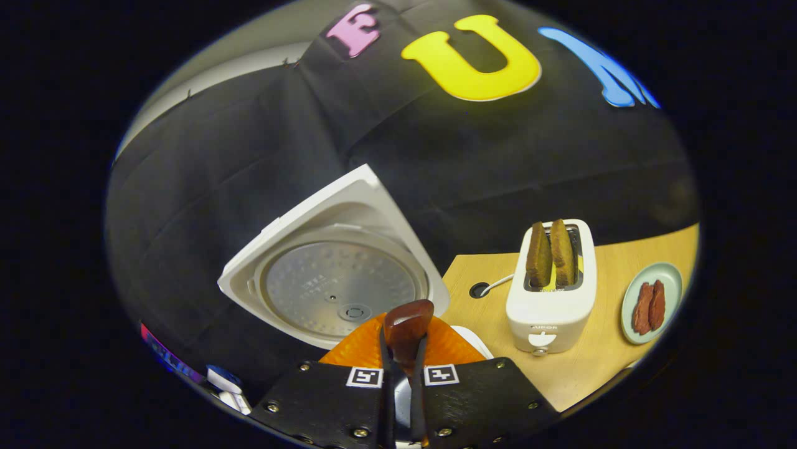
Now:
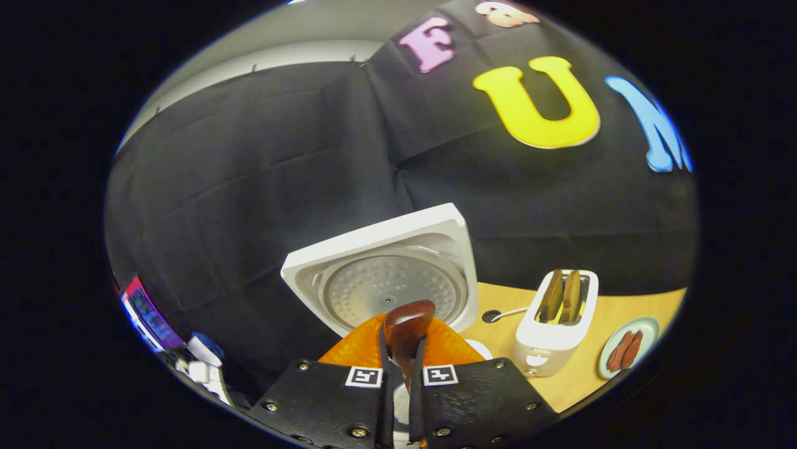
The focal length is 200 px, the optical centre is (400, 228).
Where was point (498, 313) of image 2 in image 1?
[486, 285]
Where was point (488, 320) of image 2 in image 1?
[477, 294]
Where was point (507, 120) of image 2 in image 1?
[442, 81]
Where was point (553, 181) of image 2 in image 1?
[508, 133]
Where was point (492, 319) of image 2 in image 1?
[481, 293]
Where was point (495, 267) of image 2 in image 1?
[472, 235]
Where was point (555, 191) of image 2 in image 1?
[513, 144]
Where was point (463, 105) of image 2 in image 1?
[396, 77]
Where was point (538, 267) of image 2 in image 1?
[516, 226]
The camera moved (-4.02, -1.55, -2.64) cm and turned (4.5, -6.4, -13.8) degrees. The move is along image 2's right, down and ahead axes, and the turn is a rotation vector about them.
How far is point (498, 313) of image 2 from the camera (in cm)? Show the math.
In image 1: (486, 285)
Lens distortion: too large to triangulate
Depth ≈ 43.7 cm
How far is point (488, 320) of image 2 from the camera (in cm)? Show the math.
In image 1: (477, 294)
Lens distortion: too large to triangulate
Depth ≈ 43.0 cm
